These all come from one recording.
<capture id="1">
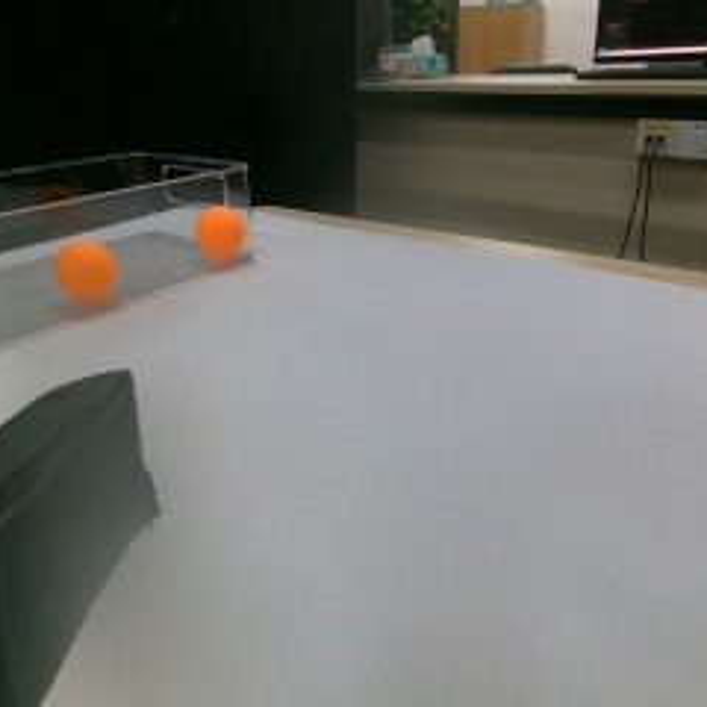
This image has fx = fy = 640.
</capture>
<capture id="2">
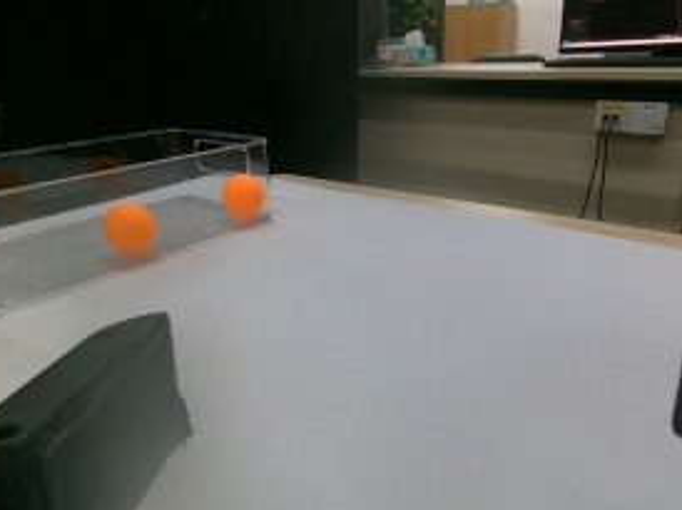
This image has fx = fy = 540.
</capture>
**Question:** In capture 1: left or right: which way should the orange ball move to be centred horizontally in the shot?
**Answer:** Right

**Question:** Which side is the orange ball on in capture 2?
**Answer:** Left

